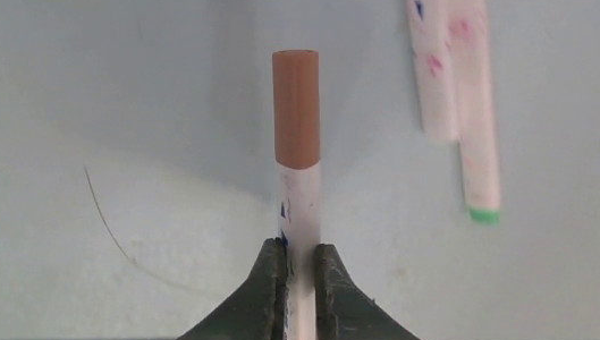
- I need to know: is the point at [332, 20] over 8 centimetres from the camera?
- yes
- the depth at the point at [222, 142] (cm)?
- 15.5 centimetres
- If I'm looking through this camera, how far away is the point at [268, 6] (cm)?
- 14.6 centimetres
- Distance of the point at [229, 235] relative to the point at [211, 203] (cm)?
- 1.3 centimetres
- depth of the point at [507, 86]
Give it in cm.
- 17.0 centimetres
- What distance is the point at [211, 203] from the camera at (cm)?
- 16.0 centimetres
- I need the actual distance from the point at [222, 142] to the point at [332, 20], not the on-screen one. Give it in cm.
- 5.0 centimetres
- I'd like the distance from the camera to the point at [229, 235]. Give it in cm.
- 16.4 centimetres
